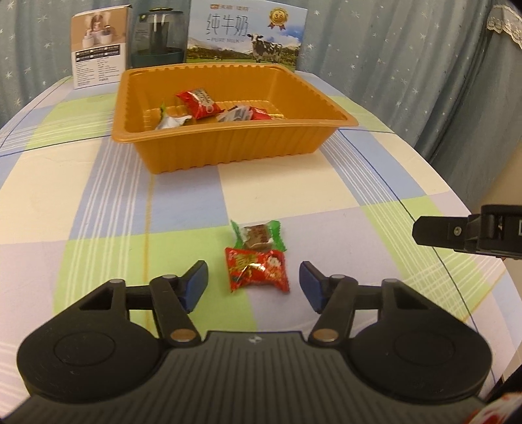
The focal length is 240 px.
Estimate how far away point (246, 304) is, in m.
0.159
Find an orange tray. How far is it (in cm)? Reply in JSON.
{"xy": [167, 146], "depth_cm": 20.7}
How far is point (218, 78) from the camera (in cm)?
34.7
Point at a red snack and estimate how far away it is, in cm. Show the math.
Position in the image: (249, 267)
Edges: (228, 269), (285, 270)
Apparent span = sqrt((285 - 228)^2 + (270 - 269)^2) = 57 px
Actual span: about 4.1 cm
Depth = focal length * actual span / apparent span = 240 * 4.1 / 57 = 17.3 cm
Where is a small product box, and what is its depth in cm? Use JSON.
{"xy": [98, 33], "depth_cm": 33.4}
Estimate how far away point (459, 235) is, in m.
0.101
